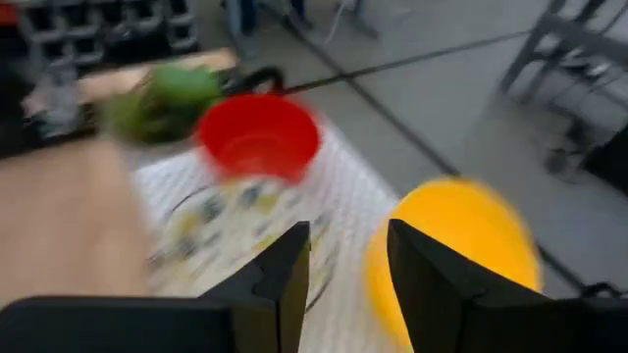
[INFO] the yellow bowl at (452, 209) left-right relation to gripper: right
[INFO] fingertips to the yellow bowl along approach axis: 0.117 metres
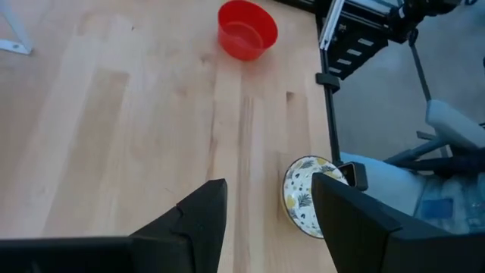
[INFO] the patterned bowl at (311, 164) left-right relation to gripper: right
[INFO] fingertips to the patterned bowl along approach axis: 0.255 metres
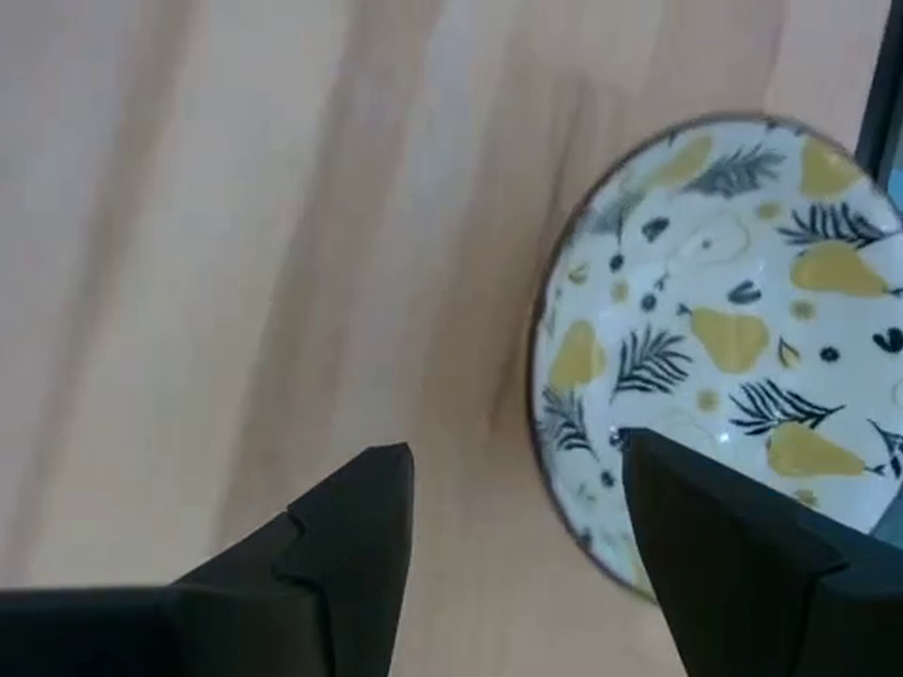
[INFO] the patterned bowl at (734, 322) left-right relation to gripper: right
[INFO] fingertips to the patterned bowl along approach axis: 0.085 metres
